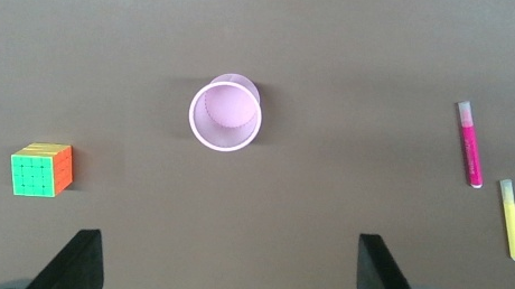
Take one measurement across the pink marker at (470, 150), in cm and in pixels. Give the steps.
Actual size ~ 12.9 cm
Endpoints: (463, 103), (476, 188)
Size in pixels = sqrt((476 - 463)**2 + (188 - 103)**2) = 86 px
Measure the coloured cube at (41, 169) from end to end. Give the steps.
Actual size ~ 7.9 cm
Endpoints: (41, 143), (41, 196)
Size in pixels = 196 - 143 = 53 px
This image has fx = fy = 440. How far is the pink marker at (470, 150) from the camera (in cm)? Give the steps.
Depth = focal length * actual size / size in pixels = 440 * 12.9 / 86 = 66.0 cm
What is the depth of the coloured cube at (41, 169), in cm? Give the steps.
Depth = focal length * actual size / size in pixels = 440 * 7.9 / 53 = 65.6 cm
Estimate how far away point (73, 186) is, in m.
0.667
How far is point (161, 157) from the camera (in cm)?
65.4
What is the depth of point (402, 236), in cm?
66.5
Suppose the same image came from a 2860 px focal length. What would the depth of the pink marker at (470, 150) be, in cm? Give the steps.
Depth = focal length * actual size / size in pixels = 2860 * 12.9 / 86 = 429.0 cm
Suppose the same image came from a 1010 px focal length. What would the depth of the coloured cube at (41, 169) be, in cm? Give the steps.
Depth = focal length * actual size / size in pixels = 1010 * 7.9 / 53 = 150.5 cm
